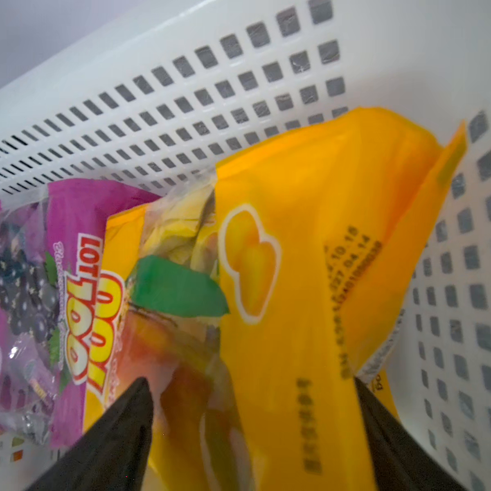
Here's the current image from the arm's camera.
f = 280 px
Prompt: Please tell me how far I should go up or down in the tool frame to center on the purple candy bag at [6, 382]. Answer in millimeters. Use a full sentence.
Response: In the gripper frame, the vertical correction needed to align with the purple candy bag at [6, 382] is 53 mm down.

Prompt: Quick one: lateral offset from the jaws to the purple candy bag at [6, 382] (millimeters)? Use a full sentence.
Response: Compared with the fingertips, the purple candy bag sits off to the side by 139 mm left.

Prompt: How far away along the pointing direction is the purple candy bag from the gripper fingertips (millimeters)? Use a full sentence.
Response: The purple candy bag lies ahead of the gripper tips, along the gripper axis, by 45 mm.

